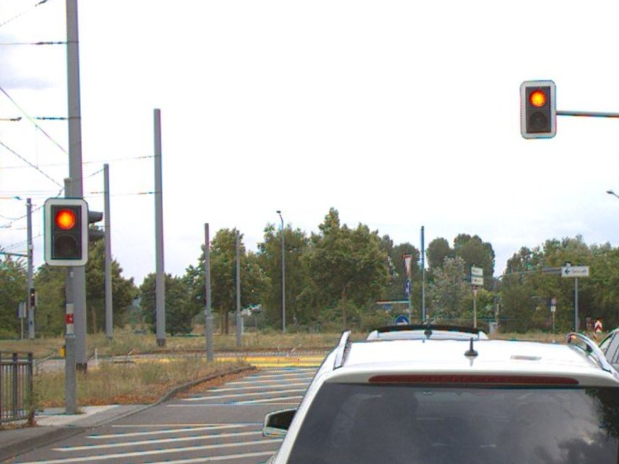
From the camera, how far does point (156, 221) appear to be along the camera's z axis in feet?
168

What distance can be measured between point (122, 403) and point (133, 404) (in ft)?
0.75

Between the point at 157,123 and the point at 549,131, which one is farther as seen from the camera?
the point at 157,123

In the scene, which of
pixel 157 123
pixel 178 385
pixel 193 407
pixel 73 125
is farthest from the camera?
pixel 157 123

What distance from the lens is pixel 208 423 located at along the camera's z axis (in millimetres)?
19254

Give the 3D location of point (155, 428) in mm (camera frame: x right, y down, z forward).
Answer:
(-2090, 2581, 18493)

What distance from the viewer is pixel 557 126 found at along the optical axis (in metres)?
24.0

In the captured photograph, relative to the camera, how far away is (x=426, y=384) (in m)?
4.49

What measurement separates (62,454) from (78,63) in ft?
55.0

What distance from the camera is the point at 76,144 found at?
30620 millimetres

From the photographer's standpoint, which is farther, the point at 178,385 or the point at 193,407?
the point at 178,385

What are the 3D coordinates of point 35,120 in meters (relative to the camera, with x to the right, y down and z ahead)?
(-6.08, -2.35, 30.96)

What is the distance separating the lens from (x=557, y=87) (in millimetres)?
23978

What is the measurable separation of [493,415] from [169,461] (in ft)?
34.3

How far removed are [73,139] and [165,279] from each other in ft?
68.2

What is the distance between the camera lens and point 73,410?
21.0 metres

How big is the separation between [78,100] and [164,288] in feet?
68.2

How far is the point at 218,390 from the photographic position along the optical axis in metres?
26.8

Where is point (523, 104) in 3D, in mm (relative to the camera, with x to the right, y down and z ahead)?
(3856, -2202, 24028)

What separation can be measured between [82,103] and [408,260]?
1560 cm

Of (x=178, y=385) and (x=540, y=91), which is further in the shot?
(x=178, y=385)

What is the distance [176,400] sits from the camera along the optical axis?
79.7 feet

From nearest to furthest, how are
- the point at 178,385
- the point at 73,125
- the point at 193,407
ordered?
the point at 193,407 < the point at 178,385 < the point at 73,125
